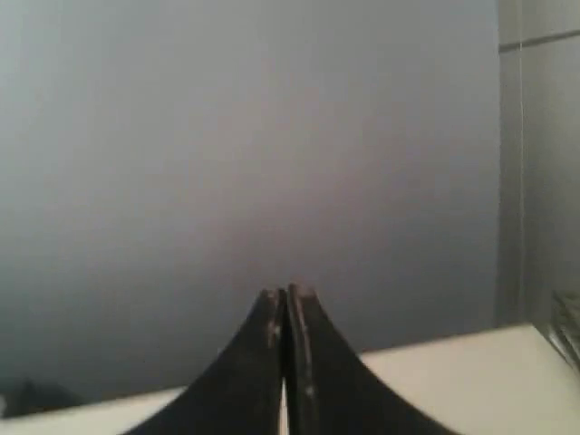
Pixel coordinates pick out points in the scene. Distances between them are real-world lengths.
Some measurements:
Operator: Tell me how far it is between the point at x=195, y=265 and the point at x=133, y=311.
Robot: 17.0 cm
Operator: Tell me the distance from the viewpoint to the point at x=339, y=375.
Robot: 7.5 cm
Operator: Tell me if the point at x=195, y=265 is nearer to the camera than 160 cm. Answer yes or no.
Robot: Yes
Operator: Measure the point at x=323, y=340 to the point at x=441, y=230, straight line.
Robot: 94.9 cm
